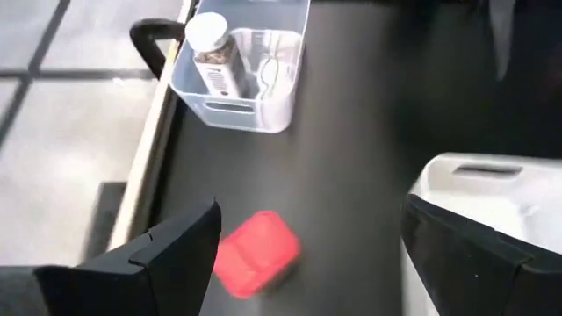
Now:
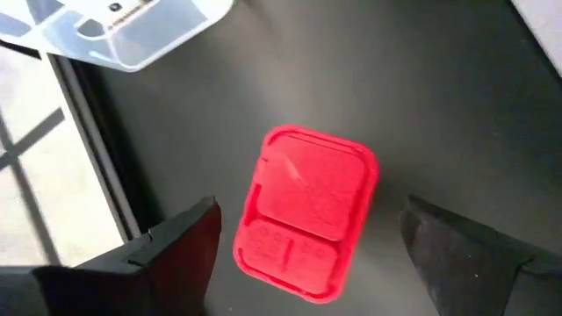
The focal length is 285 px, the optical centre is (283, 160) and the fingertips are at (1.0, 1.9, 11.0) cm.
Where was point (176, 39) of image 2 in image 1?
[242, 127]
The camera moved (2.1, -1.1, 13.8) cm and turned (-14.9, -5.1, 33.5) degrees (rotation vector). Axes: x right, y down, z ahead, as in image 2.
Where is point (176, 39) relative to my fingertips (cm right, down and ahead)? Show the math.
Match in image 1: (242, 127)
Lens distortion: small
Without the rotation = (242, 127) rotated by (14.9, 5.1, -33.5) degrees = (231, 76)
Shift in x = 231 - 176 = 55 px
Pixels from centre = 231 - 283 = -52 px
Depth = (focal length * move right - pixels from centre * move ahead) / shift = (285 * 2.1 - (-52) * 13.8) / 55 = (598.5 - (-717.6)) / 55 = 1316.1 / 55 = 23.9 cm
Right of the camera = (x - centre x) * depth / focal length = (176 - 283) * 23.9 / 285 = -9.0 cm
Down from the camera = (y - centre y) * depth / focal length = (39 - 160) * 23.9 / 285 = -10.1 cm
From the fingertips = (right, down, depth) - fingertips = (-9.0, -10.1, 23.9) - (1.0, 1.9, 11.0) = (-10.0, -12.0, 12.9) cm
If I closed now, would that point be between the fingertips? no
